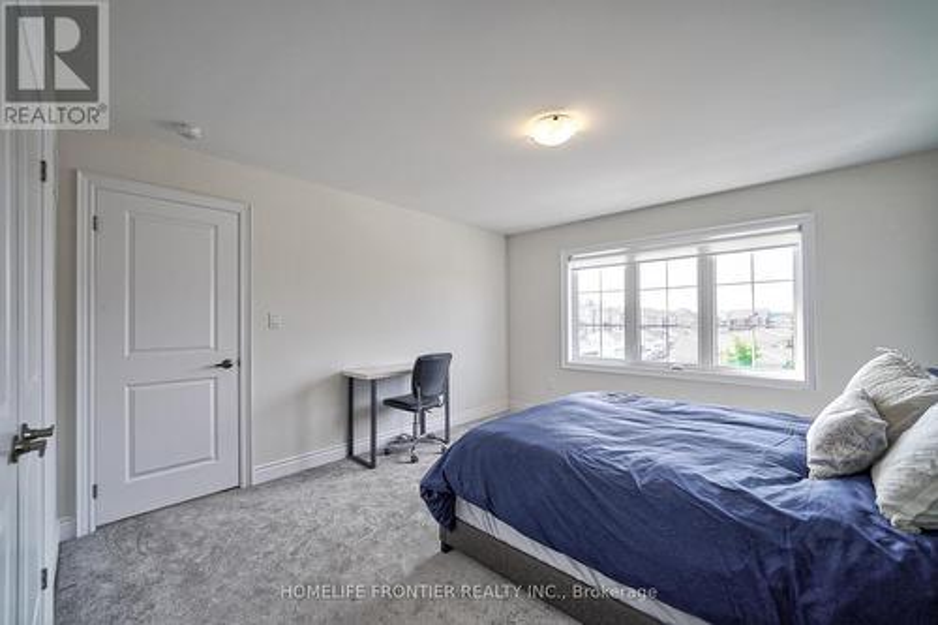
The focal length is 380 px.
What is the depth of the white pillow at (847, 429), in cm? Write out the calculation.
Opposite edges: (847, 391), (847, 475)
Real span ≈ 29.9 cm
Apparent span = 475 - 391 = 84 px
Depth = focal length × real span / apparent span = 380 × 29.9 / 84 = 135.3 cm
